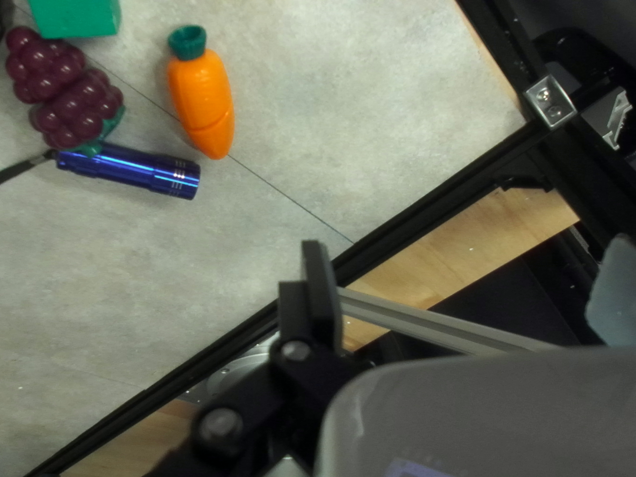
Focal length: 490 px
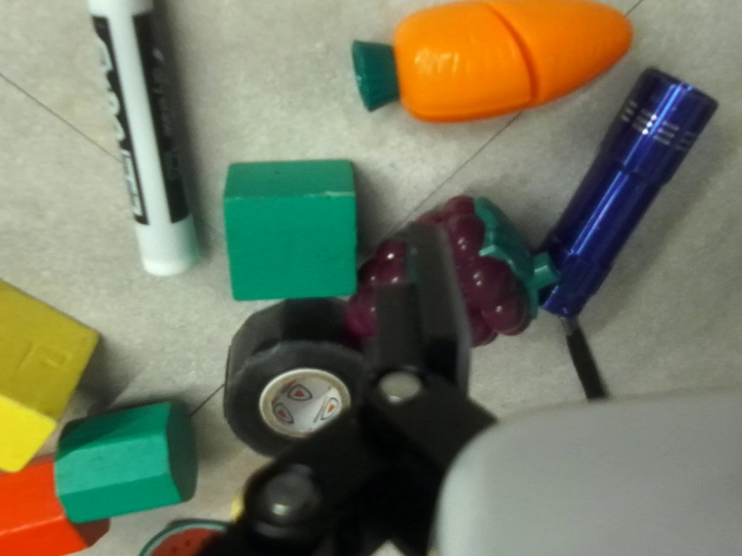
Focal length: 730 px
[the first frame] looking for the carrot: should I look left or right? left
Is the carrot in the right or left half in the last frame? right
